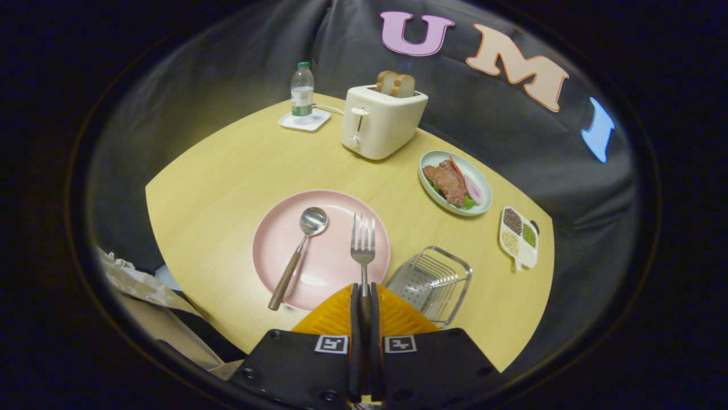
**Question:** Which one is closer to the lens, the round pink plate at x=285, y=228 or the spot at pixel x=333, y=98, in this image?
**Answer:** The round pink plate at x=285, y=228 is nearer the lens.

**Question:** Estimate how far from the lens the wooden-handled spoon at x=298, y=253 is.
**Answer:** Somewhere near 24.6 centimeters.

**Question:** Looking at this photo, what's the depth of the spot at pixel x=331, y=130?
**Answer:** It's 47.9 centimeters away.

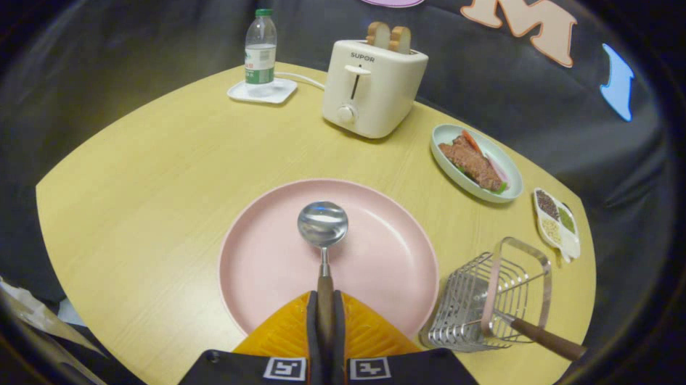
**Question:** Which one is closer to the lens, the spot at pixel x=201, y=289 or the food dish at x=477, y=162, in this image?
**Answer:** The spot at pixel x=201, y=289 is nearer the lens.

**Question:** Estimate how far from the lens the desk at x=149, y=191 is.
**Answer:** Somewhere near 24.9 centimeters.

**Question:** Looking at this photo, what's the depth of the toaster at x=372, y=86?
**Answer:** It's 31.8 centimeters away.

